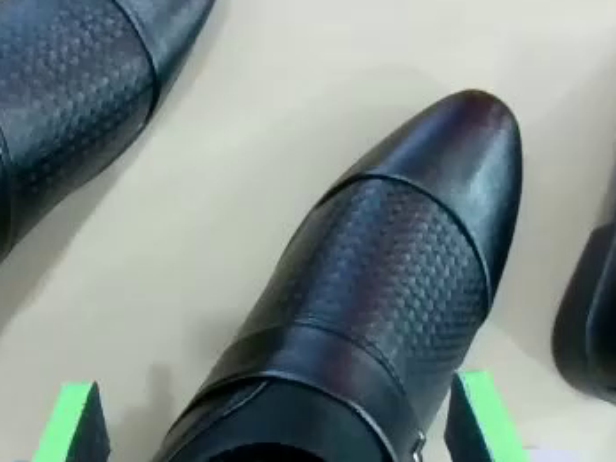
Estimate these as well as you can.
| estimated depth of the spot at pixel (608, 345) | 10.0 in |
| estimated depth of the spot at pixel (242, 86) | 10.8 in |
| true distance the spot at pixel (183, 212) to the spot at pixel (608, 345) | 7.4 in |
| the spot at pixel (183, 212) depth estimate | 10.3 in |
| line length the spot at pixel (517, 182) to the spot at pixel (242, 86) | 4.9 in |
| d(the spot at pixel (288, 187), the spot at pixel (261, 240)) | 1.0 in |
